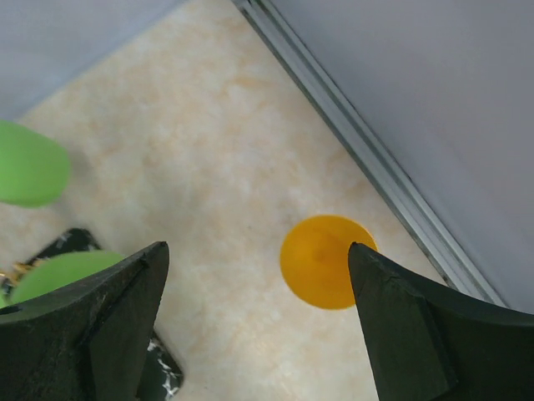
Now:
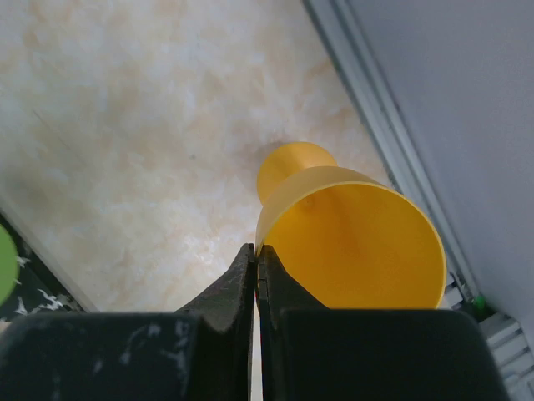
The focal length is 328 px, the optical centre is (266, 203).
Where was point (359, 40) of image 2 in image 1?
[364, 133]
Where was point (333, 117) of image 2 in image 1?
[352, 188]
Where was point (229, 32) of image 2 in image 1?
[270, 141]
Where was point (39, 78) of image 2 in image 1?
[150, 184]
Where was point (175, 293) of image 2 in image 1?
[240, 338]
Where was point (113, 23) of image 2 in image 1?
[195, 145]
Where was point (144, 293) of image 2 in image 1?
[216, 338]
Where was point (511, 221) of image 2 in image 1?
[517, 254]
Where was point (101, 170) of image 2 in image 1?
[186, 242]
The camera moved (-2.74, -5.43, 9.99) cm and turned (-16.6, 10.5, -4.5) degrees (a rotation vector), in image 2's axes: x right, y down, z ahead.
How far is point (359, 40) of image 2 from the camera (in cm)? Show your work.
In image 1: (364, 133)
Lens distortion: small
Without the rotation = (364, 133) rotated by (16.6, -10.5, 4.5) degrees = (317, 36)
Parallax in x = 317 - 359 = -42 px
Pixels from centre = 317 - 266 = 51 px
Depth = (focal length * move right - pixels from centre * move ahead) / parallax = (328 * (-2.74) - 51 * 9.99) / (-42) = (-898.72 - 509.49) / (-42) = -1408.21 / (-42) = 33.5 cm
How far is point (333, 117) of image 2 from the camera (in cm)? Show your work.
In image 1: (352, 188)
Lens distortion: small
Without the rotation = (352, 188) rotated by (16.6, -10.5, 4.5) degrees = (297, 95)
Parallax in x = 297 - 333 = -36 px
Pixels from centre = 297 - 266 = 31 px
Depth = (focal length * move right - pixels from centre * move ahead) / parallax = (328 * (-2.74) - 31 * 9.99) / (-36) = (-898.72 - 309.69) / (-36) = -1208.41 / (-36) = 33.6 cm
